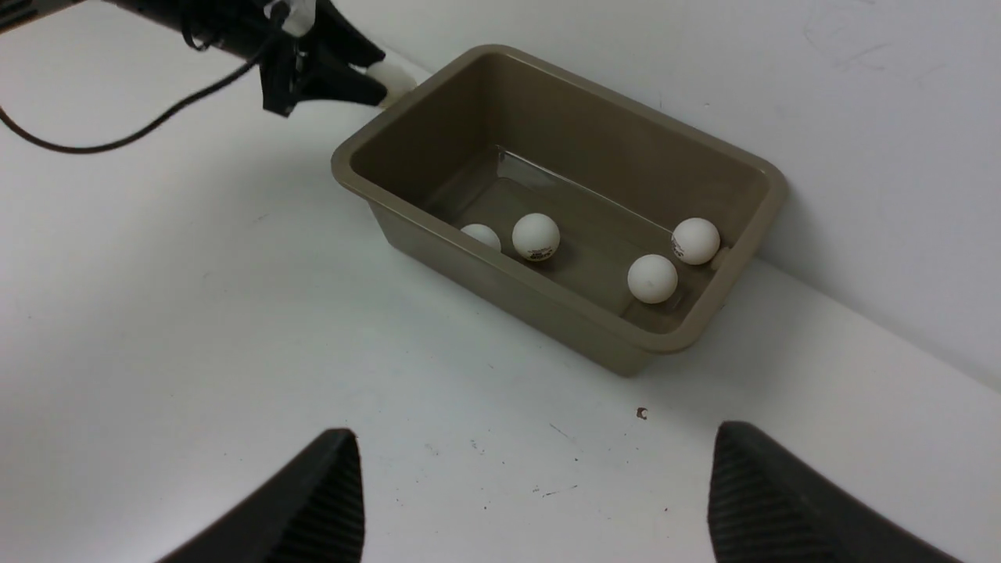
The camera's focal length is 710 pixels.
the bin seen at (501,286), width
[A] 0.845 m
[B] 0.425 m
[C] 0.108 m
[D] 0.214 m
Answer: [D]
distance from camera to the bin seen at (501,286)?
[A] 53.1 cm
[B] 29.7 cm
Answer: [A]
